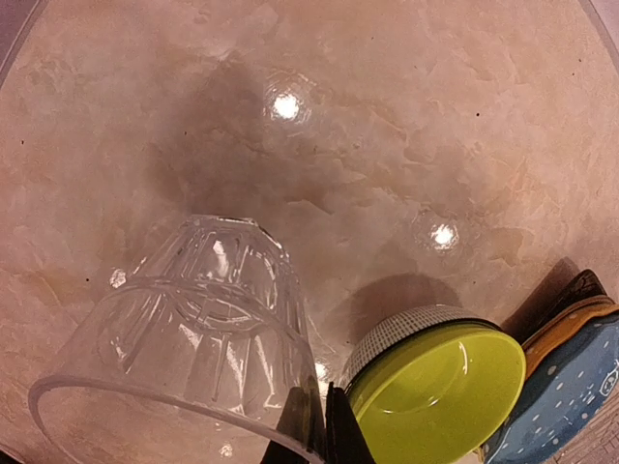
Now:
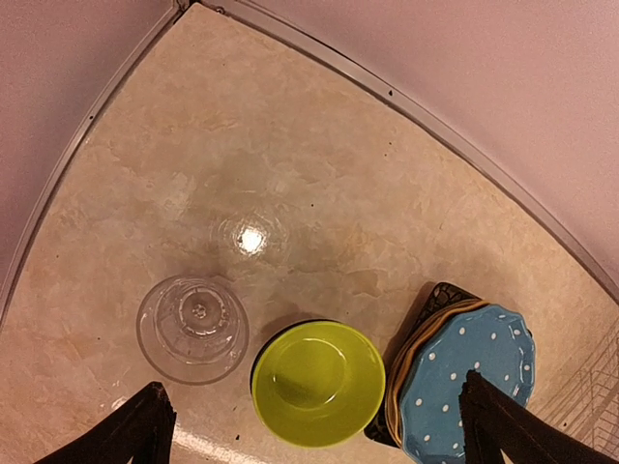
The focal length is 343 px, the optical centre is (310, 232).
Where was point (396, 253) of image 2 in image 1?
[549, 213]
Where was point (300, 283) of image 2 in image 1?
[430, 232]
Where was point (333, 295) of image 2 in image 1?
[466, 256]
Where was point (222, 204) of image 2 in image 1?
[337, 75]
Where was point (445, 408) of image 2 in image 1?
[535, 418]
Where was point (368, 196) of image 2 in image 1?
[545, 125]
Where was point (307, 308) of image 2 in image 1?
[428, 270]
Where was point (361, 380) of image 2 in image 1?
[478, 391]
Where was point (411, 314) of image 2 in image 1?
[535, 294]
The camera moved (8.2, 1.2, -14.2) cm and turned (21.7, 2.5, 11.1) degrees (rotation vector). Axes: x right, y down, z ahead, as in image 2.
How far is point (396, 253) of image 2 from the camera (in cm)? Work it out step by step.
Same point in image 1: (549, 213)
Lens distortion: too large to triangulate
Depth ≈ 36.3 cm
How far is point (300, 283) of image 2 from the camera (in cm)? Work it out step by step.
Same point in image 1: (430, 232)
Lens distortion: small
With the camera's turn undone = (430, 232) rotated by (-21.7, -2.5, -11.1) degrees = (431, 343)
Disparity in x = 431 - 300 = 131 px
Pixels from centre = 431 - 310 = 121 px
Depth = (focal length · move right - pixels from centre · move ahead) / disparity = (343 · 8.2 - 121 · (-14.2)) / 131 = (2812.6 - (-1718.2)) / 131 = 4530.8 / 131 = 34.6 cm
